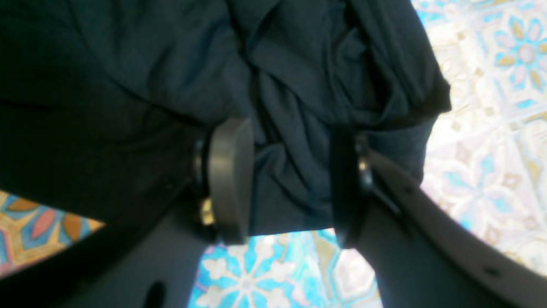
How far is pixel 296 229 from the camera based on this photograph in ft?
0.617

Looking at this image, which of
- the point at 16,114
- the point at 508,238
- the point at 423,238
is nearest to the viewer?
the point at 423,238

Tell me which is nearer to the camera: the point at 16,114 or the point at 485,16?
the point at 16,114

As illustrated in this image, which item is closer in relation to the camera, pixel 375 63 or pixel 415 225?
pixel 415 225

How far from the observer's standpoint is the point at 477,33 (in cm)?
23.5

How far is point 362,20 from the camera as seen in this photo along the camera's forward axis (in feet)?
0.708

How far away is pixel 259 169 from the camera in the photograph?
19.0cm

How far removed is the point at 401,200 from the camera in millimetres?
73

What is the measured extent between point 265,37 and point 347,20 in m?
0.064

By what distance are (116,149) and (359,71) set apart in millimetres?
171

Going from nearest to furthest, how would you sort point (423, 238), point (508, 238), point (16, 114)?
point (423, 238) < point (16, 114) < point (508, 238)

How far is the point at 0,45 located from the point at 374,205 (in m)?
0.227

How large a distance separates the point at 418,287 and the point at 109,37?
8.28 inches

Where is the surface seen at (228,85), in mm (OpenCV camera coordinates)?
(-29, -45, 196)

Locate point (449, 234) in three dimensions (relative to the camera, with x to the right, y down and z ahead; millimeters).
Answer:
(38, 17, 61)

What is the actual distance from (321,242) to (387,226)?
0.120 metres

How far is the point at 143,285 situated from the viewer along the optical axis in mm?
64

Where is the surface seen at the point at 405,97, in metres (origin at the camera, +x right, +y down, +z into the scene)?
(0.095, -0.040, 0.209)

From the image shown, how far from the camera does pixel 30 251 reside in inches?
6.71

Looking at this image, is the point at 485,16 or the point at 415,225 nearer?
the point at 415,225

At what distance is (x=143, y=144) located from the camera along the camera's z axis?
185mm

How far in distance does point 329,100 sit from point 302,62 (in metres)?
0.032

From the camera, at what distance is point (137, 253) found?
0.202 ft
